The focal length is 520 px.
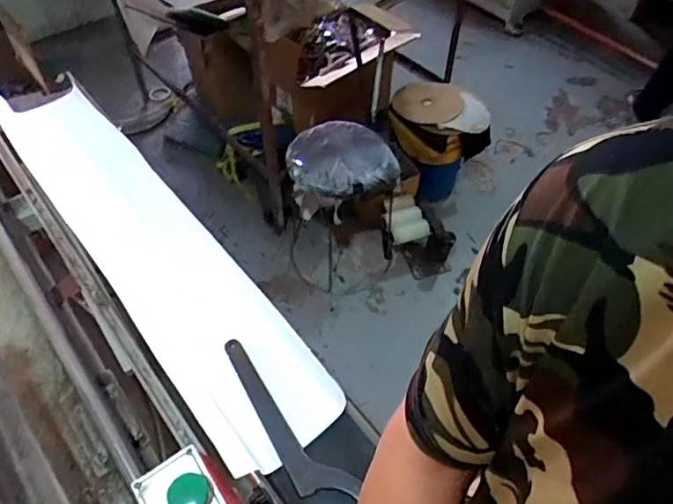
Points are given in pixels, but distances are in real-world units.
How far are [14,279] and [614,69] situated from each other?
2268 mm

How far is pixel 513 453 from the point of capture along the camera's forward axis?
0.32 meters

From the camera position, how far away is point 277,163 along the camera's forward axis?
1.75m

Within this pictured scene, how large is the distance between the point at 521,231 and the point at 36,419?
2.533ft

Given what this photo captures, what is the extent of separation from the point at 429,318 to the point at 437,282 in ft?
0.42

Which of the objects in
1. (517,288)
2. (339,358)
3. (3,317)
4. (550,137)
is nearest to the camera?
(517,288)

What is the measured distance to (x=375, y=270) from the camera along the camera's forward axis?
1718 mm

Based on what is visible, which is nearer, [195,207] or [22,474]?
[22,474]

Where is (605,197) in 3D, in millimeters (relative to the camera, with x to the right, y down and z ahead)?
(125, -25, 242)

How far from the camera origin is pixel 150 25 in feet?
5.91

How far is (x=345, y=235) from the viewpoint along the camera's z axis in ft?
5.96

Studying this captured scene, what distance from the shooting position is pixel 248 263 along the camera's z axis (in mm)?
1829

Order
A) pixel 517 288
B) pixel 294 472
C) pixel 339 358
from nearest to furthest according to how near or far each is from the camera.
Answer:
1. pixel 517 288
2. pixel 294 472
3. pixel 339 358

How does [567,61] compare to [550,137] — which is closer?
[550,137]

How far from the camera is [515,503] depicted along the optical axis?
322 mm

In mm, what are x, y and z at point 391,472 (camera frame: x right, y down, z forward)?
(44, 178, 422)

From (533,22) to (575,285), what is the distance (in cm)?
244.1

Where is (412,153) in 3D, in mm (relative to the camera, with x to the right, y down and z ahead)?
(240, -310, 1652)

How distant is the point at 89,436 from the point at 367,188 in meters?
0.90

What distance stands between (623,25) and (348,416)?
2368 millimetres

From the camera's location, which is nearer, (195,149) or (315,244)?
(315,244)

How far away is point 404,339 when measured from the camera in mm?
1599

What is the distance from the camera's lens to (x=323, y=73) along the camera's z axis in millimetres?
1648
